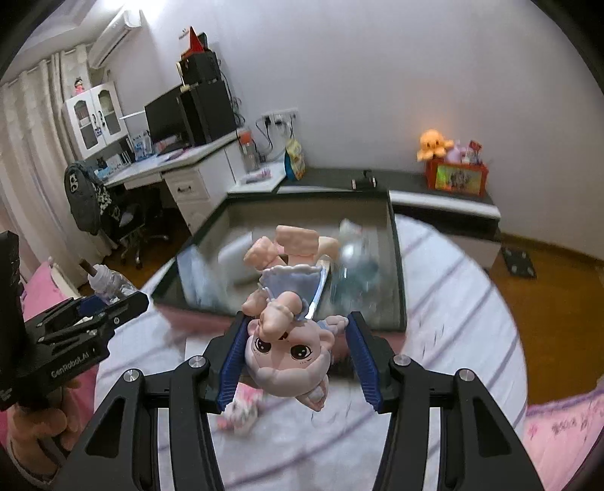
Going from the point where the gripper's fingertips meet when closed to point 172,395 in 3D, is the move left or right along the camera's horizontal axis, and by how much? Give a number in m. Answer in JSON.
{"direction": "left", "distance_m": 0.039}

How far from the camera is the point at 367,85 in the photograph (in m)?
0.933

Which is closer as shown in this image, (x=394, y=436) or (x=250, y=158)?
(x=394, y=436)

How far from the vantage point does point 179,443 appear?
0.039 metres

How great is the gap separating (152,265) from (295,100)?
1.587m

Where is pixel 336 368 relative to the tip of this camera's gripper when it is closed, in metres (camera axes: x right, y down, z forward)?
(0.035, 0.065, 0.069)

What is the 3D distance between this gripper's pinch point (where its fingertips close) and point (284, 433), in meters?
0.121

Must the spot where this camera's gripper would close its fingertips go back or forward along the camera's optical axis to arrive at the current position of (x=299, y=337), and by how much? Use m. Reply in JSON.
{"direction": "back", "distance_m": 0.041}

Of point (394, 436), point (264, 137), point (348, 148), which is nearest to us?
point (394, 436)

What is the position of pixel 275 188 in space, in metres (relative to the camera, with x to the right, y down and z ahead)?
(-0.118, -0.378, 1.208)

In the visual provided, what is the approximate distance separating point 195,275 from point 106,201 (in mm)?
1772

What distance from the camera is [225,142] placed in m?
1.185

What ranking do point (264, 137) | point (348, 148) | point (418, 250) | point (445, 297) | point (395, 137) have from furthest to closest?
point (264, 137), point (348, 148), point (395, 137), point (418, 250), point (445, 297)

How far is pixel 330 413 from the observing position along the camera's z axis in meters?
0.171

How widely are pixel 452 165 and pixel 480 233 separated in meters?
0.354

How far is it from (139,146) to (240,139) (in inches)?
50.84

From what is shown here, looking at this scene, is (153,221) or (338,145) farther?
(153,221)

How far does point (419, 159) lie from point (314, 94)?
0.669 m

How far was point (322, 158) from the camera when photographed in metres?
1.326

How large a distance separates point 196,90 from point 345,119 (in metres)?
0.845

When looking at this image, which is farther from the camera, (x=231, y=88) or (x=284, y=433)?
(x=231, y=88)

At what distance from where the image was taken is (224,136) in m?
1.209

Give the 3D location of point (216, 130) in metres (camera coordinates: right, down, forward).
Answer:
(-0.469, -0.751, 1.154)

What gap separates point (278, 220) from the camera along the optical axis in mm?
396

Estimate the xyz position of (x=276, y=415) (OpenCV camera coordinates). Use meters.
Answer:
(-0.019, 0.141, 0.177)

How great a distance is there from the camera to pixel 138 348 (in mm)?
247

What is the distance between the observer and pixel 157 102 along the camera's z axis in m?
1.179
